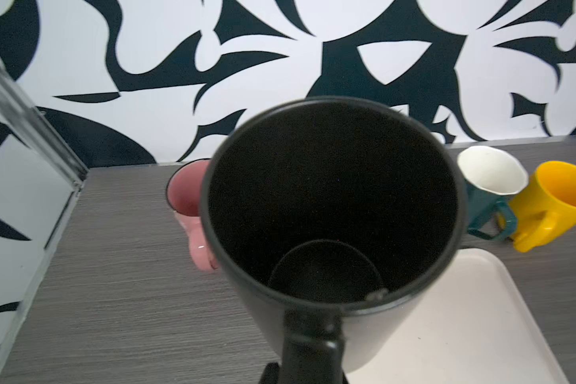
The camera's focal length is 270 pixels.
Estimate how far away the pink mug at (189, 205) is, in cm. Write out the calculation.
True size ≈ 12.6 cm
Edge pixels: (186, 164), (195, 264)
Size in the image = √((195 − 186)² + (264 − 164)²) = 100 px
Distance from the camera = focal length × true size ÷ size in the image = 270 × 12.6 ÷ 100 = 34.0 cm
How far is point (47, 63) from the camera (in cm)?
39.2
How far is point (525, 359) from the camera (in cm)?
33.0
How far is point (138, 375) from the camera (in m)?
0.32
